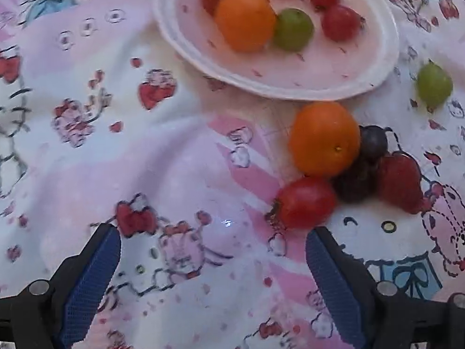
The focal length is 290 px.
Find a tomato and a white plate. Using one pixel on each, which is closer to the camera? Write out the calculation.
Tomato: at (307, 202), depth ~ 14.3 cm
White plate: at (379, 73), depth ~ 17.2 cm
Depths: 14.3 < 17.2
Closer to the camera: tomato
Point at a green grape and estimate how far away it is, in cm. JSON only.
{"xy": [434, 83], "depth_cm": 16.6}
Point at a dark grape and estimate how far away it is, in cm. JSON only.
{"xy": [373, 139], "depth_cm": 16.0}
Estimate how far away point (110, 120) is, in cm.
18.3
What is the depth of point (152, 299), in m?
0.14
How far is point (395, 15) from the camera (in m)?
0.21
